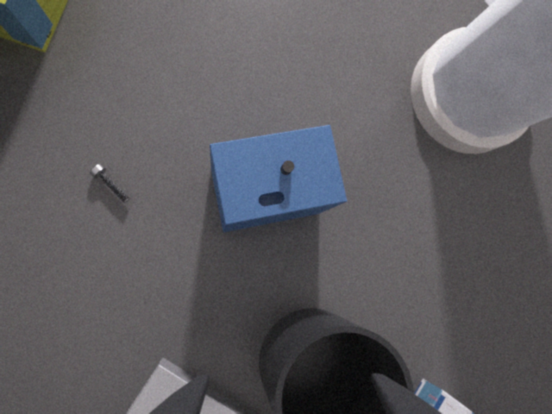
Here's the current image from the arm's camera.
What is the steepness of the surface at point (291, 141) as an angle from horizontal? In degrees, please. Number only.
0
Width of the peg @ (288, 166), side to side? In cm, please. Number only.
0.6
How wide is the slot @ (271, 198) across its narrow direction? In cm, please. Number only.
0.7
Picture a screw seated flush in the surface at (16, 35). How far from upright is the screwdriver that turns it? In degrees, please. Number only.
90
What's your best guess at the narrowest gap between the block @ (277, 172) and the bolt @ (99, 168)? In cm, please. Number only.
5.4
